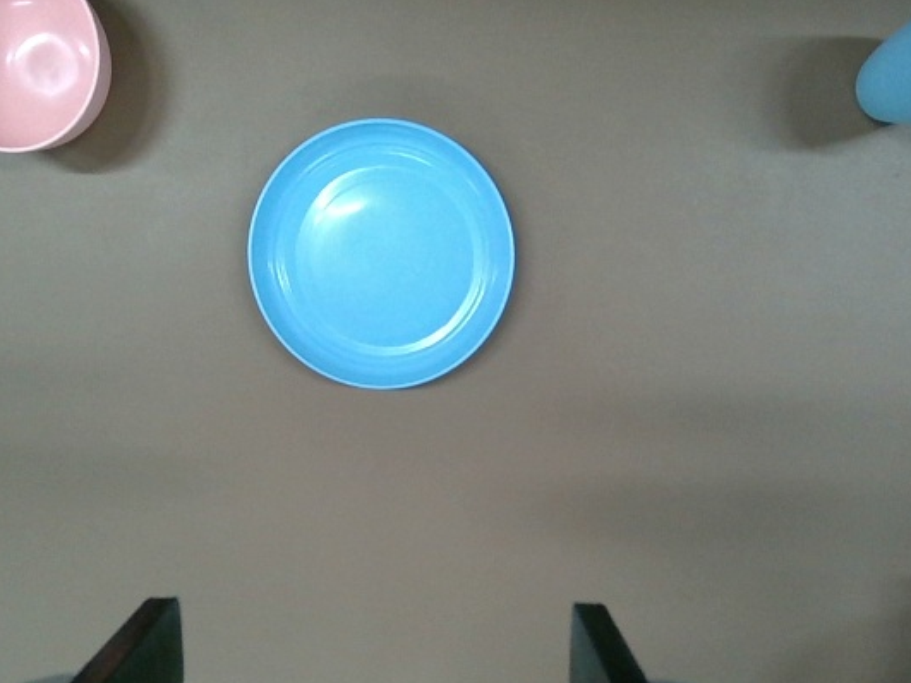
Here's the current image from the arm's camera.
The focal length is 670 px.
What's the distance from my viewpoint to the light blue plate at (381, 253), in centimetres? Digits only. 51.3
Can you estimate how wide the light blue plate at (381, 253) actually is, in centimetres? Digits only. 20.2
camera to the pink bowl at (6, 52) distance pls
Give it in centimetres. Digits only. 49.1
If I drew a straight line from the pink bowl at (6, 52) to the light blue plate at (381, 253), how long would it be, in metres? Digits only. 0.316
